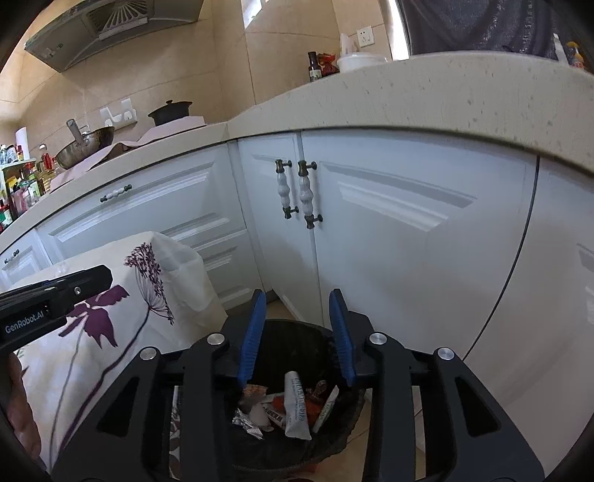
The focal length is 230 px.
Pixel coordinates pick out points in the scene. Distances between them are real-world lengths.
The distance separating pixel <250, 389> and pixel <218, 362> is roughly 39.6 cm.
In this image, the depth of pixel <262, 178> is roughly 57.2 cm.
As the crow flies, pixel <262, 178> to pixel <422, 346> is 51.2 cm.
